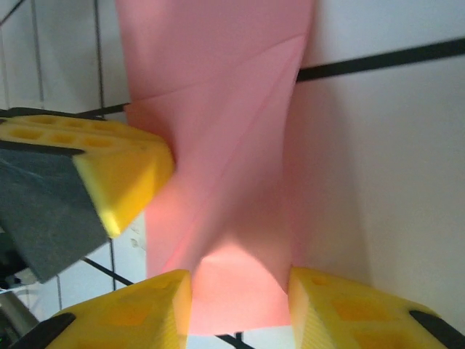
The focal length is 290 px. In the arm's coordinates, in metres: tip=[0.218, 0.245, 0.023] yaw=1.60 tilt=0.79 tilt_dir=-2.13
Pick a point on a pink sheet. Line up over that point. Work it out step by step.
Pink sheet: pixel (212, 65)
Going straight down, the gripper lands at: (261, 271)
Error right in the image: about -0.019 m
Error up in the image: about 0.077 m
Image right, in the arm's axes = (cos(yaw), sin(yaw)) = (cos(1.60), sin(1.60)) = (-0.029, 1.000)
Image up, in the arm's axes = (-sin(yaw), cos(yaw)) = (-1.000, -0.029)
Move = error right * image right + error up * image up = -0.019 * (-0.029, 1.000) + 0.077 * (-1.000, -0.029) = (-0.076, -0.021) m
New position = tip + move = (0.218, 0.245) + (-0.076, -0.021) = (0.142, 0.224) m
Length of the move = sqrt((-0.076)^2 + (-0.021)^2) = 0.079 m
Lined up already (within 0.02 m)? 0.079 >= 0.02, so no
